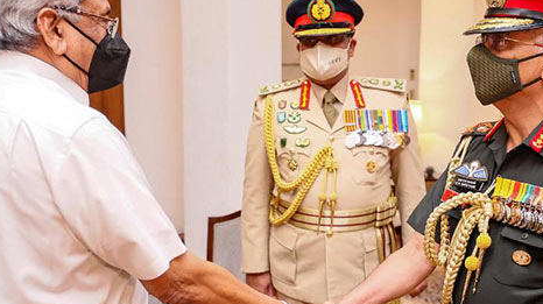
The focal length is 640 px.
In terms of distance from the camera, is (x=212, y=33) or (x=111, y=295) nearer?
(x=111, y=295)

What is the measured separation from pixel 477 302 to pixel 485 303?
21 millimetres

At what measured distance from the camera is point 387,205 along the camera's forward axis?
224 cm

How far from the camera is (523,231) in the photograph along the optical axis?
1.37 metres

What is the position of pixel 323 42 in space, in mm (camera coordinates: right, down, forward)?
(179, -377, 2191)

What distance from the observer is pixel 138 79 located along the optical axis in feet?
12.2

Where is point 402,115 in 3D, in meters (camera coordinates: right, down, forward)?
(0.47, -0.13, 2.29)

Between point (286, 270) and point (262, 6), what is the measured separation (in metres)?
1.60

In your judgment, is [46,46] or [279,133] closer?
[46,46]

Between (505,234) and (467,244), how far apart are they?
4.0 inches

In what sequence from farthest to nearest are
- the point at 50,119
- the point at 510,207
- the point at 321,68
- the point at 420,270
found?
the point at 321,68
the point at 420,270
the point at 510,207
the point at 50,119

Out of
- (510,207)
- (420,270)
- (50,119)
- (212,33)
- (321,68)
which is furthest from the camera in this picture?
(212,33)

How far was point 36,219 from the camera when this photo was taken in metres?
1.12

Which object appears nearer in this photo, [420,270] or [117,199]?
[117,199]

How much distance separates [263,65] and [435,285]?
80.1 inches

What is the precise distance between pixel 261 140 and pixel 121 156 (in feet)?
3.97

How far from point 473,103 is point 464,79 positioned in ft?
0.98

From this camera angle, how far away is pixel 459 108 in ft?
19.2

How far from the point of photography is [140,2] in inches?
145

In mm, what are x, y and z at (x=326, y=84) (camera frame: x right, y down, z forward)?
(199, -243, 2289)

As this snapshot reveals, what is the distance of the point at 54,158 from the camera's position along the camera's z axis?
1097 mm

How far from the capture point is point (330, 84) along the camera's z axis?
2290 mm

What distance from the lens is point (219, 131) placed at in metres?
3.35
